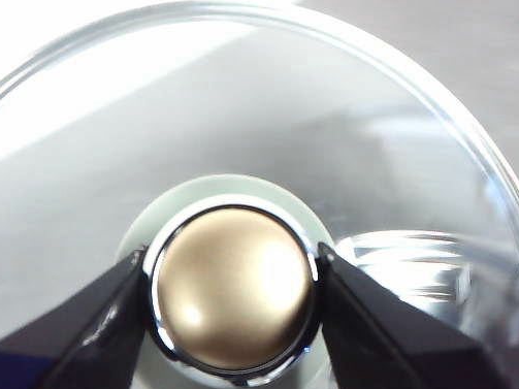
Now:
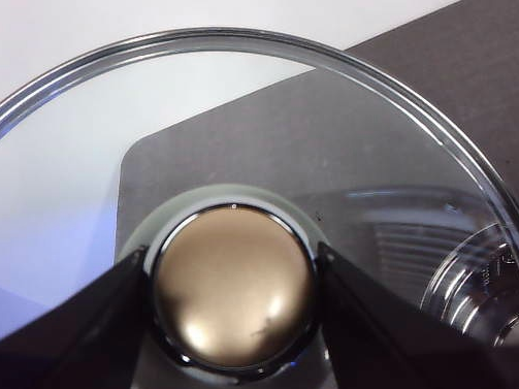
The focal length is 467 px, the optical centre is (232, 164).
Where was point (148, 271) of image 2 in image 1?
on the gripper
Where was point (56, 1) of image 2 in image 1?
out of view
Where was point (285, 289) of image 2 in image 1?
moved
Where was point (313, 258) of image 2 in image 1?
on the gripper
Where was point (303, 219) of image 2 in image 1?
moved
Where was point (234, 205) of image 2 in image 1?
moved
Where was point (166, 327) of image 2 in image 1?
moved
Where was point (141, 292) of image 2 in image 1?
on the gripper
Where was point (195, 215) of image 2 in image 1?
moved
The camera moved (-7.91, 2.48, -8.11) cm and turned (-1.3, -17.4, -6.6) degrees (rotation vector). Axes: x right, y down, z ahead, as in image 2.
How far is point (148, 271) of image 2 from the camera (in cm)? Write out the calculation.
Match in image 1: it moves with the camera, so can't triangulate
Depth ≈ 11.6 cm
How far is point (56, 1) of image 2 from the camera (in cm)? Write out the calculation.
Match in image 1: out of view, so can't triangulate
Depth ≈ 67.9 cm
